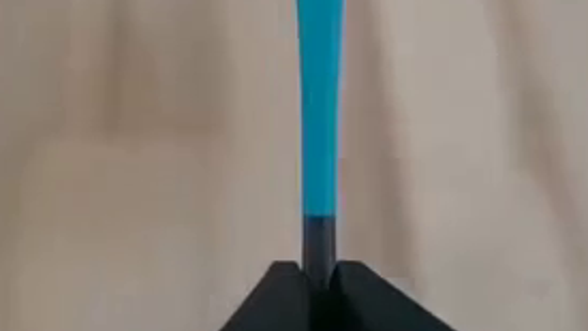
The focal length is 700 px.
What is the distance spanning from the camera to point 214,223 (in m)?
0.16

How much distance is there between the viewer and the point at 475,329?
16.8 centimetres

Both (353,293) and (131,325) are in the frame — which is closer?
(353,293)

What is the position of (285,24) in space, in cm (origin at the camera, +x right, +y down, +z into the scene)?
(-0.3, -3.8, 18.8)

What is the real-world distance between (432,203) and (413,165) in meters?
0.01

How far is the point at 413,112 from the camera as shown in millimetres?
188

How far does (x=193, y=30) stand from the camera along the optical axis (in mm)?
179

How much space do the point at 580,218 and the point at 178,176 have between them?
107 millimetres

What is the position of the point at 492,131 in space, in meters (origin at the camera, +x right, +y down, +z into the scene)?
(0.053, -0.009, 0.193)

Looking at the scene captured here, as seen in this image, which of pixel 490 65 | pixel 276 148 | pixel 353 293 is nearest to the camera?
pixel 353 293

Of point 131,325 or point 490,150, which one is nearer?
point 131,325

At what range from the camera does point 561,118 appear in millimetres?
201

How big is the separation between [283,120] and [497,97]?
6.3 cm

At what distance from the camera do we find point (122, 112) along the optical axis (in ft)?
0.54

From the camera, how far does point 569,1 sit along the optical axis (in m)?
0.22

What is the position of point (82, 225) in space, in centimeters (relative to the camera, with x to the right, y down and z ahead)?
(-4.7, 1.3, 15.1)

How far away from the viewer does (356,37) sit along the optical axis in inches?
7.58

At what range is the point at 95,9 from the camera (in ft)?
0.57

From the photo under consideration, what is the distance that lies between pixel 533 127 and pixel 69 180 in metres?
0.12

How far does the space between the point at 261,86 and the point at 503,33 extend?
78mm

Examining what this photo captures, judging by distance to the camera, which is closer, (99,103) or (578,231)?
(99,103)

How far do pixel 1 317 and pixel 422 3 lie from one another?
0.461 feet

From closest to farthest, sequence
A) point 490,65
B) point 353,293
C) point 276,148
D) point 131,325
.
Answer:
point 353,293 < point 131,325 < point 276,148 < point 490,65
